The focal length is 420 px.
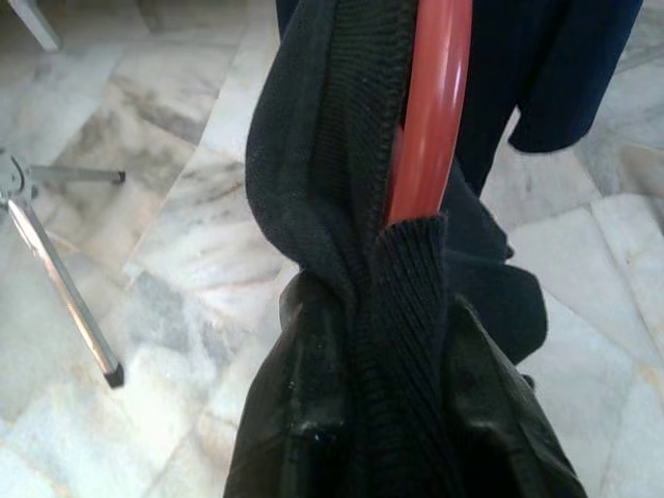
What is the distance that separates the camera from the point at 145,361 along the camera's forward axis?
769 millimetres

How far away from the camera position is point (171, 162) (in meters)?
0.97

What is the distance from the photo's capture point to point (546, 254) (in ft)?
2.75

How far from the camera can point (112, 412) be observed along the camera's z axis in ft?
2.40

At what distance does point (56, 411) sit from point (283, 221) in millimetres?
845

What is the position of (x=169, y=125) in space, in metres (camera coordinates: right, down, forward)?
(-0.403, -0.310, 1.027)

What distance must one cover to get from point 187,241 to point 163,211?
9.9 cm

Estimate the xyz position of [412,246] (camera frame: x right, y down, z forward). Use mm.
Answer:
(11, -1, 62)

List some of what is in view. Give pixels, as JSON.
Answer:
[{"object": "red hanger bar", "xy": [431, 104]}]

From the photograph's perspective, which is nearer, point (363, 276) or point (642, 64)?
point (363, 276)

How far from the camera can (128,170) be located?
3.174 ft

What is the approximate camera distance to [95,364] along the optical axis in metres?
0.77

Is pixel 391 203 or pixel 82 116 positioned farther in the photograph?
pixel 82 116

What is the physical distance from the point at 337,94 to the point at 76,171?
855mm

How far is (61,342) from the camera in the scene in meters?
0.79

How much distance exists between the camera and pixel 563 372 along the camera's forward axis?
74.0cm

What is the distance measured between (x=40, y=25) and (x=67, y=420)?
3.308 feet
